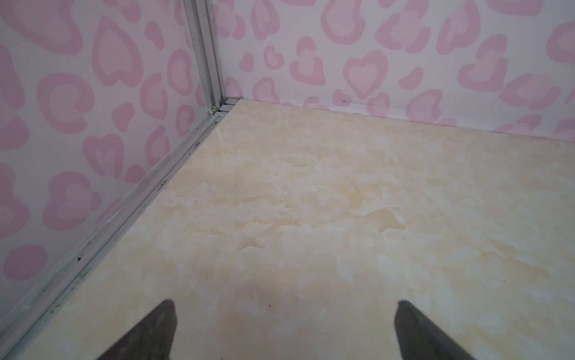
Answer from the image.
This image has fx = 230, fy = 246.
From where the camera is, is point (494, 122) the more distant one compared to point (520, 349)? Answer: Yes.
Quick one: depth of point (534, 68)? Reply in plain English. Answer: The estimated depth of point (534, 68) from the camera is 13.6 in.
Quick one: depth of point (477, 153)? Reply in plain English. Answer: Point (477, 153) lies at roughly 13.3 in from the camera.
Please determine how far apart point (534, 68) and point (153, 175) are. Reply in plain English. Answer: Going straight from point (534, 68) to point (153, 175) covers 23.6 in.
